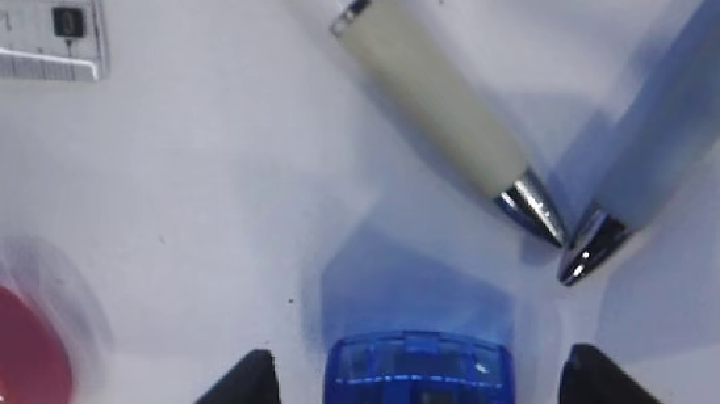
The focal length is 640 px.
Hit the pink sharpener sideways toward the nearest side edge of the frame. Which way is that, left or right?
left
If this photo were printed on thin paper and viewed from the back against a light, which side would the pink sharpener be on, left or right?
right
